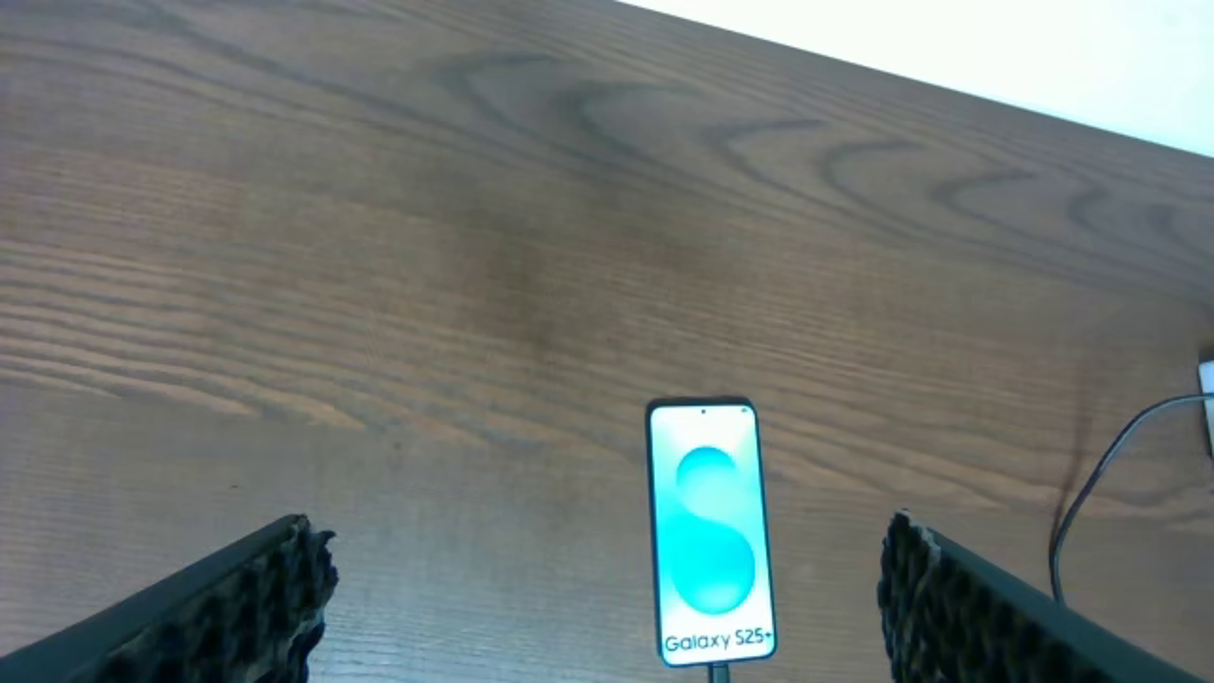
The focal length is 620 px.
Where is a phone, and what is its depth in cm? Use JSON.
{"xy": [714, 598], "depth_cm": 37.9}
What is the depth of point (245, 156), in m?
0.389
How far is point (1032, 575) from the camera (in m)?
0.436
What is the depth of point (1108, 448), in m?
0.476
